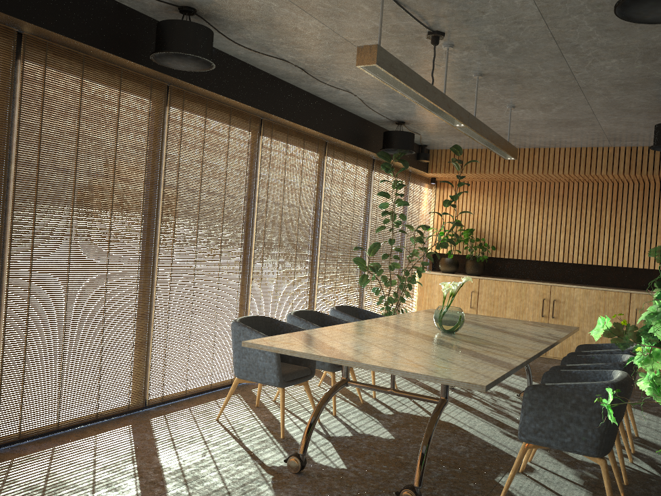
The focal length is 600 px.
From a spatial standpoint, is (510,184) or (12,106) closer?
(12,106)

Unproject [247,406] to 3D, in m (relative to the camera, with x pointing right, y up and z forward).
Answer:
(-0.83, -1.59, 6.01)

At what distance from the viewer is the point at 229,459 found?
4571mm

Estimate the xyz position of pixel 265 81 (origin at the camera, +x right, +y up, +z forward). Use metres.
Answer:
(-0.71, 1.80, 6.49)

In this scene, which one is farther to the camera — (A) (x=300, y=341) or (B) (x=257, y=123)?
(B) (x=257, y=123)

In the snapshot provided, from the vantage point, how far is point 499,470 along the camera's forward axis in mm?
4720

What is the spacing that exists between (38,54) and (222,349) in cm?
343

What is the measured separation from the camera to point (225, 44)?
5664 millimetres

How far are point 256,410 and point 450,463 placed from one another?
6.58 feet

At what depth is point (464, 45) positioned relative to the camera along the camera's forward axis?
5.19 metres

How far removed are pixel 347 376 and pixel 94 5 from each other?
11.4 feet

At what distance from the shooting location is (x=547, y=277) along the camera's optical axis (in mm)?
10952

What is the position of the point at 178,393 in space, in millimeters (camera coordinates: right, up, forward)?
(-1521, -1460, 6016)

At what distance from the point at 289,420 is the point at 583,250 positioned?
7.05 metres

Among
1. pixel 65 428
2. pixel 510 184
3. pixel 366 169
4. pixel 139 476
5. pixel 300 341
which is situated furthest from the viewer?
pixel 510 184

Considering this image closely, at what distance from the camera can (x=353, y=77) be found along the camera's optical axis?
255 inches

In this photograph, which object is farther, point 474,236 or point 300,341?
point 474,236

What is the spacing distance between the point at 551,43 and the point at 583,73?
93cm

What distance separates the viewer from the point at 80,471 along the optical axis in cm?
416

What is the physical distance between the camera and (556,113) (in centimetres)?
739

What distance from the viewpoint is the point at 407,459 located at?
15.8 feet

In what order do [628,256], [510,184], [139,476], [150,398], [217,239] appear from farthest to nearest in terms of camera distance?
[510,184]
[628,256]
[217,239]
[150,398]
[139,476]

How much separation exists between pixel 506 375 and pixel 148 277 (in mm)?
3330
